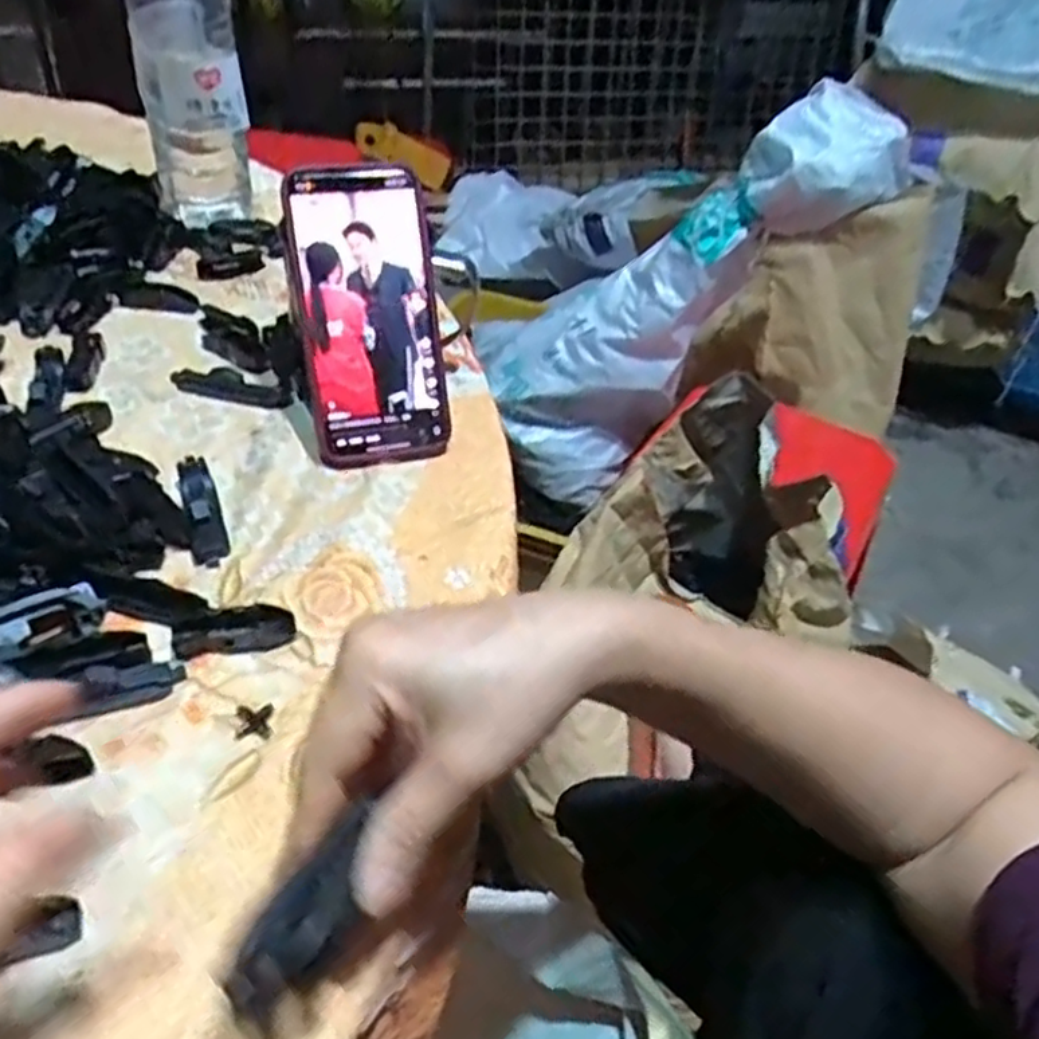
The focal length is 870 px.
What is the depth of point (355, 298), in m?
0.482
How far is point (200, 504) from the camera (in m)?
0.446
